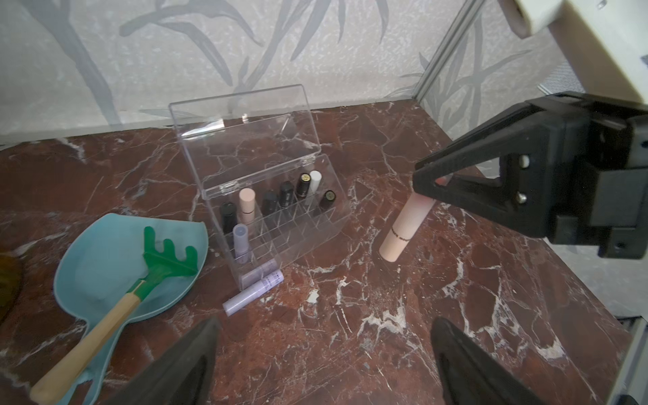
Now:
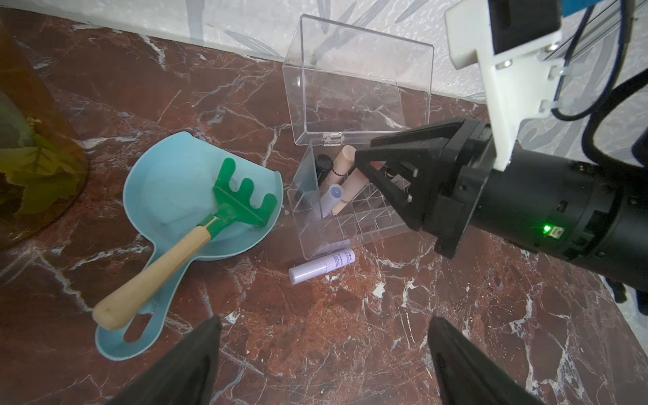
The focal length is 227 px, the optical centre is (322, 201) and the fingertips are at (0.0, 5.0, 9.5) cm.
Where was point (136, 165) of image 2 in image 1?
[65, 256]
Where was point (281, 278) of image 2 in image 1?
[218, 314]
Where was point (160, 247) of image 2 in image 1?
[92, 322]
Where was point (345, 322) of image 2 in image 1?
[283, 334]
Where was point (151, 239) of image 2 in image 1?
[84, 317]
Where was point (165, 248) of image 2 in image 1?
[96, 322]
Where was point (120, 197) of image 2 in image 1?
[53, 289]
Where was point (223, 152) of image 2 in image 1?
[149, 219]
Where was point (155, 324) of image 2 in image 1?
[93, 388]
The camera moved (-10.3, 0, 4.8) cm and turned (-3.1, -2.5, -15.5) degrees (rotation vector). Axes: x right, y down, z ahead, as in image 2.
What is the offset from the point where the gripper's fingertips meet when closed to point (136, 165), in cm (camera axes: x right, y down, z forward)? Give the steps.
In image 1: (65, 256)
Lens distortion: small
Corrected for the turn = (65, 256) rotated by (3.1, 2.5, 15.5) degrees = (84, 176)
Parallax in x = 84 - 136 = -52 px
Pixels from centre = 84 - 322 = -238 px
Depth = (focal length * move right - pixels from centre * move ahead) / parallax = (227 * (-10.3) - (-238) * 4.8) / (-52) = (-2338.1 - (-1142.4)) / (-52) = -1195.7 / (-52) = 23.0 cm
Right of the camera ≈ -18.8 cm
Down from the camera ≈ -3.4 cm
From the fingertips = (right, down, depth) - fingertips = (-18.8, -3.4, 23.0) - (0.0, 5.0, 9.5) = (-18.8, -8.4, 13.5) cm
Between the fingers? no
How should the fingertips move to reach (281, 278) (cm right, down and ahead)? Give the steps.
In image 1: (218, 314)
Lens distortion: small
Corrected for the turn = (218, 314) rotated by (3.1, 2.5, 15.5) degrees = (208, 268)
Parallax in x = 208 - 281 = -73 px
Pixels from centre = 208 - 322 = -114 px
Depth = (focal length * move right - pixels from centre * move ahead) / parallax = (227 * (-10.3) - (-114) * 4.8) / (-73) = (-2338.1 - (-547.2)) / (-73) = -1790.9 / (-73) = 24.5 cm
Right of the camera ≈ -4.4 cm
Down from the camera ≈ 7.8 cm
From the fingertips = (right, down, depth) - fingertips = (-4.4, 7.8, 24.5) - (0.0, 5.0, 9.5) = (-4.4, 2.8, 15.0) cm
Between the fingers? no
